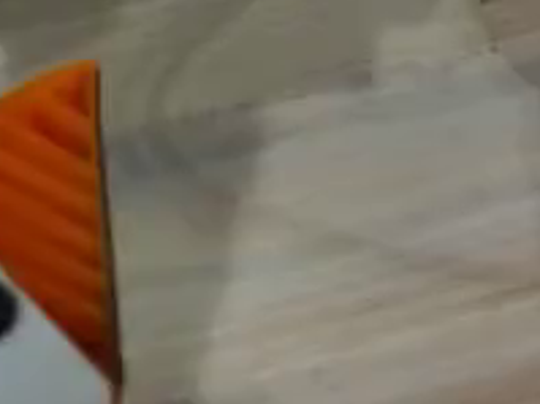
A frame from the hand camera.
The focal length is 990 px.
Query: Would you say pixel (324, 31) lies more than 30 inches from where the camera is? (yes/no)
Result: no
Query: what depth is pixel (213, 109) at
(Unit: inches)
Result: 13.7 inches
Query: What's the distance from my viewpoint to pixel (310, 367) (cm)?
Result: 40.3 centimetres
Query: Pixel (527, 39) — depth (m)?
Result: 0.370 metres
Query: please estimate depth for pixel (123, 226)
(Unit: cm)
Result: 35.5 centimetres
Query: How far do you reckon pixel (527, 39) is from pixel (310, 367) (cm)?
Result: 14.8 centimetres
